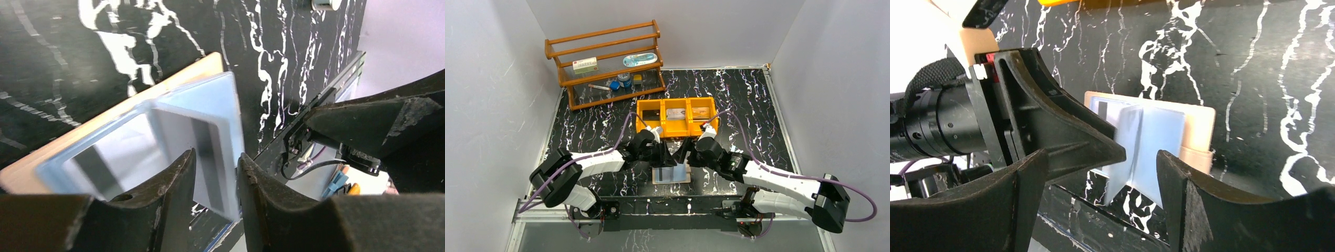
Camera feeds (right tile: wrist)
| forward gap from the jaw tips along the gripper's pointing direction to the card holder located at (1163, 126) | 2.7in. |
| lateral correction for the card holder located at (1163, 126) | Right. |
